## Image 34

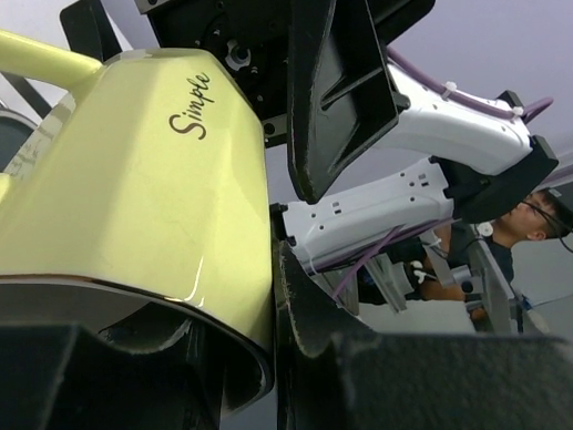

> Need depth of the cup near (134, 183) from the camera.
About 9.7 centimetres.
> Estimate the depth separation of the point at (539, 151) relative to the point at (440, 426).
About 39.3 centimetres.
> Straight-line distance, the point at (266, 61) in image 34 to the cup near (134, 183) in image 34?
About 12.9 centimetres.
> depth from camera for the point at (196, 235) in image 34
About 9.8 centimetres.
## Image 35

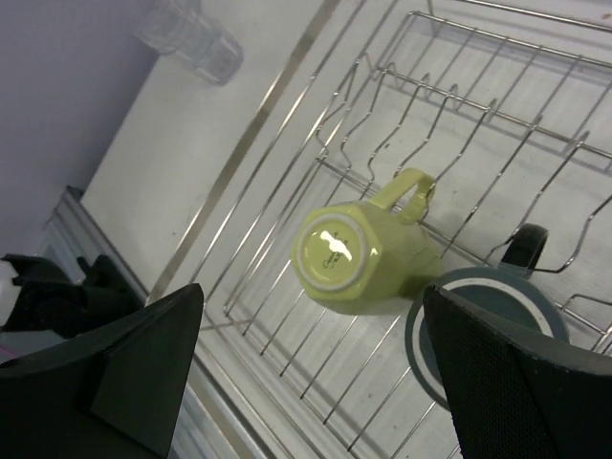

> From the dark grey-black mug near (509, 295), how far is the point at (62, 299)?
About 45.5 centimetres.
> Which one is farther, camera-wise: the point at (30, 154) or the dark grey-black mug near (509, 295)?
The point at (30, 154).
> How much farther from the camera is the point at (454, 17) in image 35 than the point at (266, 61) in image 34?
16.5 centimetres.
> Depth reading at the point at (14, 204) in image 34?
About 9.3 centimetres.
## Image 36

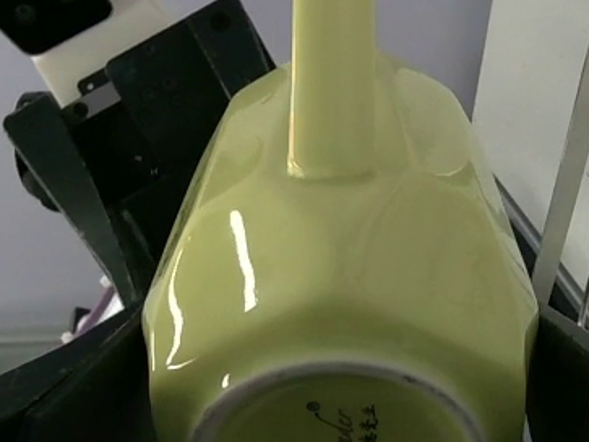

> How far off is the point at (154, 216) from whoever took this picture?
About 25.3 centimetres.
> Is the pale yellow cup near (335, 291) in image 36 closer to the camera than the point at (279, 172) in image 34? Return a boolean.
True
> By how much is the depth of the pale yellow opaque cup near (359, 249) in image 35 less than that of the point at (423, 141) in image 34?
16.6 centimetres.
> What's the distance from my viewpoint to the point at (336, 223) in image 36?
About 9.2 centimetres.
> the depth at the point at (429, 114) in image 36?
About 12.5 centimetres.
